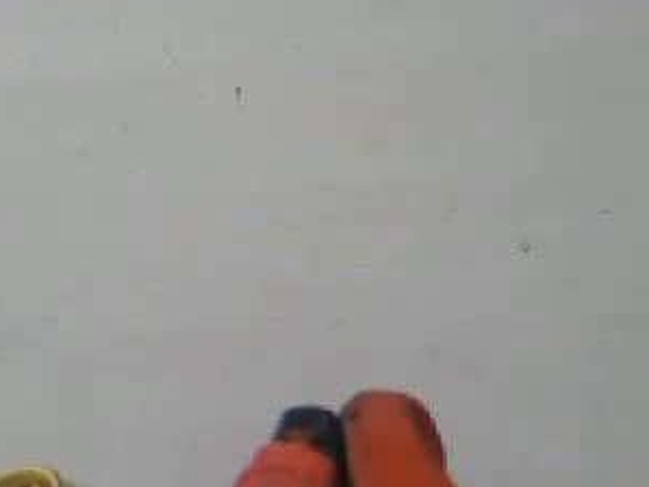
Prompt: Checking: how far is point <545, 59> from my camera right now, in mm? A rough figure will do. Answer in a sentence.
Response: The depth of point <545, 59> is 516 mm.

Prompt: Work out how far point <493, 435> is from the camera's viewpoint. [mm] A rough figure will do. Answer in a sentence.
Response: Measured from the camera, point <493, 435> is 336 mm away.

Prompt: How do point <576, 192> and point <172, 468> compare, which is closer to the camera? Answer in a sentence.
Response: In the depth comparison of point <576, 192> and point <172, 468>, the closer one is point <172, 468>.

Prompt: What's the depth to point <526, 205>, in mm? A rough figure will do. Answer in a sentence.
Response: Measured from the camera, point <526, 205> is 426 mm away.

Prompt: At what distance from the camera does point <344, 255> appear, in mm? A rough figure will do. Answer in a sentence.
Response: The z-distance from the camera to point <344, 255> is 413 mm.

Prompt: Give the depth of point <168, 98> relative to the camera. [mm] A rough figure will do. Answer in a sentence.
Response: The distance between the camera and point <168, 98> comes out to 523 mm.

